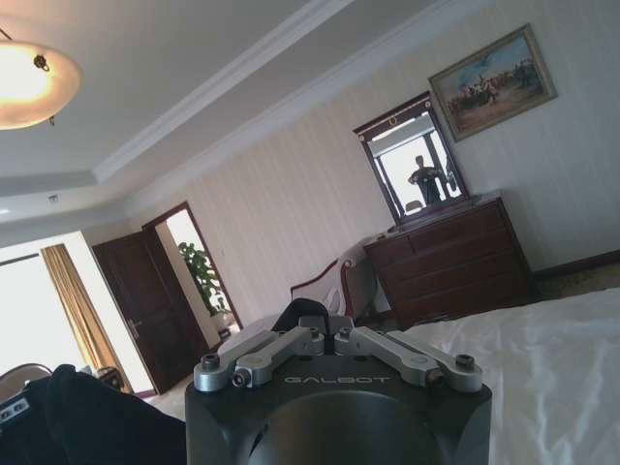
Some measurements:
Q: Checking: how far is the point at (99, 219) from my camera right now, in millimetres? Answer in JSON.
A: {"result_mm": 4769}
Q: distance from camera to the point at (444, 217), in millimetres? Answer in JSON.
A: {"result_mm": 2961}
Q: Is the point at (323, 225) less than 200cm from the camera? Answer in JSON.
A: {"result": false}
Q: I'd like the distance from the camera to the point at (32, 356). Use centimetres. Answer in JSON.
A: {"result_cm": 412.3}
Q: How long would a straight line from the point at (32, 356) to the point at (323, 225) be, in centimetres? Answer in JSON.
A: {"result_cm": 349.3}
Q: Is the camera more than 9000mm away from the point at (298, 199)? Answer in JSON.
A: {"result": false}
